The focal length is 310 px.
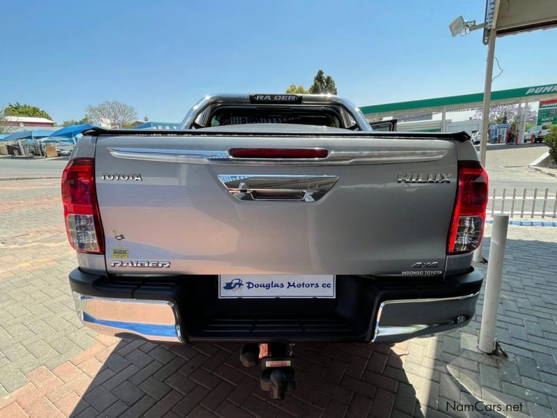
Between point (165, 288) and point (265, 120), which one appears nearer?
point (165, 288)

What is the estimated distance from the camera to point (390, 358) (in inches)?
95.1

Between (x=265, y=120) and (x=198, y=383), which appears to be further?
(x=265, y=120)

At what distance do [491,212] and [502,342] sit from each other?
16.7 feet

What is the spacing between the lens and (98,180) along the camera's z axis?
4.91 feet

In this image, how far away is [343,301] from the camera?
1.68m

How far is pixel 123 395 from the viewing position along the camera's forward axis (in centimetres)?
209

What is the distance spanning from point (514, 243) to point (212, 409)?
18.1 feet

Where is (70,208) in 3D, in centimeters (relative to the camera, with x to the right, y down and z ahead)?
(-106, 0, 156)

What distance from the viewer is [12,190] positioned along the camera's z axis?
40.7 feet

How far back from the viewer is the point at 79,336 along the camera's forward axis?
277 cm

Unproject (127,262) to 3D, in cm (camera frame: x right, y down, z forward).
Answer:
(-78, 28, 158)

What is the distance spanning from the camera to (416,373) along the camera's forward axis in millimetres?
2240

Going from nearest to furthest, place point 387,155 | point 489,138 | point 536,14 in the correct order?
point 387,155 < point 536,14 < point 489,138

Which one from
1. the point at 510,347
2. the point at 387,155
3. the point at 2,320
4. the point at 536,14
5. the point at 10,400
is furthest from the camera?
the point at 536,14

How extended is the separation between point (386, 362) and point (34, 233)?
686cm

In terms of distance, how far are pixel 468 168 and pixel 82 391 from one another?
281 centimetres

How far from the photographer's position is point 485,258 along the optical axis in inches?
179

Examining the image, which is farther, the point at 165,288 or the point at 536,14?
the point at 536,14

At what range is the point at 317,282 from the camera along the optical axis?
1649 mm

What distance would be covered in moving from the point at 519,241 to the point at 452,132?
16.5 ft

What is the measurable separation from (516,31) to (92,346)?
6.87 metres

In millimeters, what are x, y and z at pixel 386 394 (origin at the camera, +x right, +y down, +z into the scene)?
(729, 1249, 2057)
